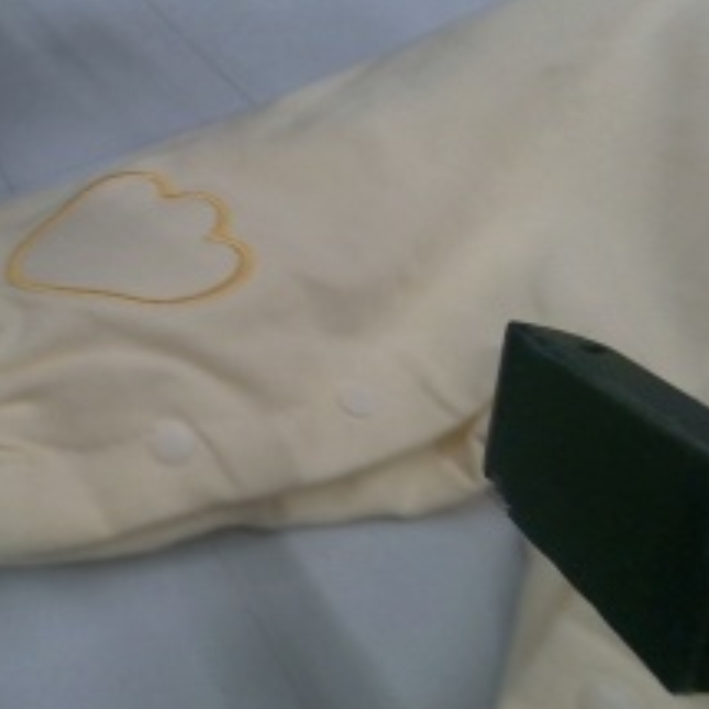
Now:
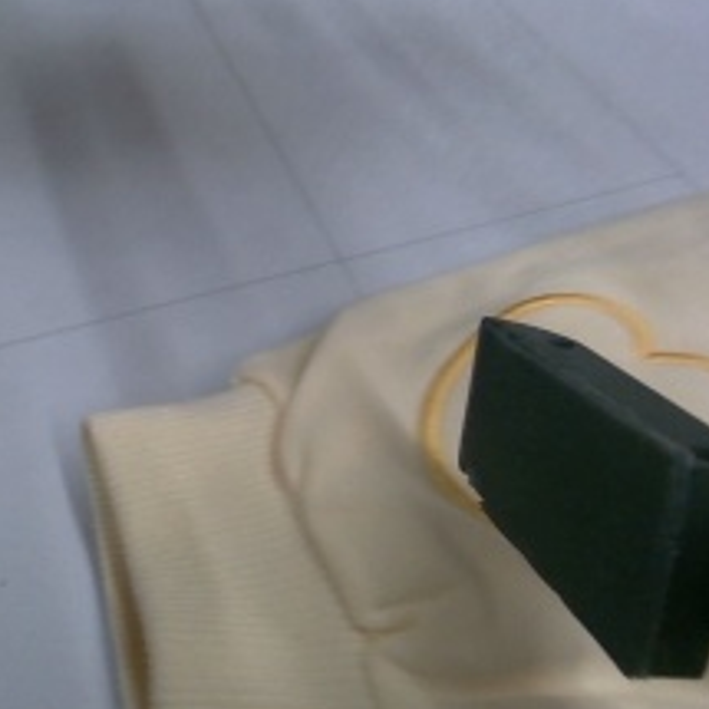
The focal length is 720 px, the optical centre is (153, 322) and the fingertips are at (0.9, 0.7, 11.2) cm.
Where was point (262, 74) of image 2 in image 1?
out of view
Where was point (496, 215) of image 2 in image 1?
[124, 146]
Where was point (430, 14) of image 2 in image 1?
[101, 22]
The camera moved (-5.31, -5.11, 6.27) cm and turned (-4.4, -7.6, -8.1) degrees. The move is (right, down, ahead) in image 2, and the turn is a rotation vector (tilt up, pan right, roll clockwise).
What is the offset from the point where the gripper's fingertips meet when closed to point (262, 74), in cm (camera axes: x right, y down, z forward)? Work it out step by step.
Match in image 1: out of view, so can't triangulate
Depth by eye ~ 21.8 cm
Right of the camera = (x - centre x) * depth / focal length = (262 - 153) * 21.8 / 720 = 3.3 cm
Down from the camera = (y - centre y) * depth / focal length = (74 - 322) * 21.8 / 720 = -7.5 cm
Offset = (right, down, depth) - fingertips = (3.3, -7.5, 21.8) - (0.9, 0.7, 11.2) = (2.4, -8.2, 10.6) cm
Would closing now pinch that exact spot? no
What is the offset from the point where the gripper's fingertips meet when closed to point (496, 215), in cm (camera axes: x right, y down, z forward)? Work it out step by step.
Match in image 1: (124, 146)
Lens distortion: small
Without the rotation = (124, 146) rotated by (4.4, 7.6, 8.1) degrees = (250, 89)
Disparity in x = 250 - 496 = -246 px
Pixels from centre = 250 - 153 = 97 px
Depth = (focal length * move right - pixels from centre * move ahead) / disparity = (720 * (-5.31) - 97 * 6.27) / (-246) = (-3823.2 - 608.19) / (-246) = -4431.39 / (-246) = 18.0 cm
Right of the camera = (x - centre x) * depth / focal length = (496 - 153) * 18.0 / 720 = 8.6 cm
Down from the camera = (y - centre y) * depth / focal length = (215 - 322) * 18.0 / 720 = -2.7 cm
Offset = (right, down, depth) - fingertips = (8.6, -2.7, 18.0) - (0.9, 0.7, 11.2) = (7.7, -3.4, 6.8) cm
Would closing now pinch that exact spot? no
